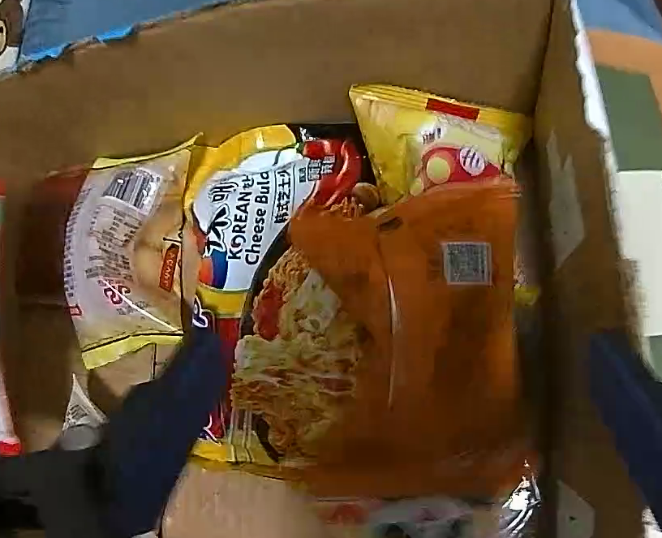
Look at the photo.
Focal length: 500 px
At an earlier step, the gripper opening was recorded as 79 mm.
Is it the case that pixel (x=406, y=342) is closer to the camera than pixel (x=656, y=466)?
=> No
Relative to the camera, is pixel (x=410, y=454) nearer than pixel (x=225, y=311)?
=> Yes
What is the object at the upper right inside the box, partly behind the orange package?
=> A yellow snack package
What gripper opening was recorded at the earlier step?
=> 79 mm
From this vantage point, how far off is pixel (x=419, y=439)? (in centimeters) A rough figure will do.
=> Roughly 16 centimeters
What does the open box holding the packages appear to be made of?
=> Brown cardboard
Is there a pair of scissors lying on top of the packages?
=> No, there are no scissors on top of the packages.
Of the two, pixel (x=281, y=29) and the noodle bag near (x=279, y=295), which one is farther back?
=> The noodle bag near (x=279, y=295)
